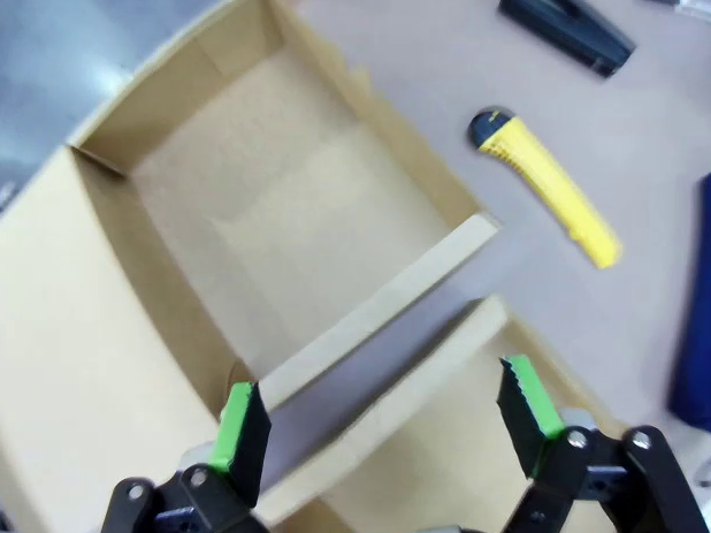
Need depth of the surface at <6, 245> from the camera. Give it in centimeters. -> 23.4
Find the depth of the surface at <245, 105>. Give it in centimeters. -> 33.1
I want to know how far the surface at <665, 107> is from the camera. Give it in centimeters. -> 29.2
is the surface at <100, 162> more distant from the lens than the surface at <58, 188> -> yes
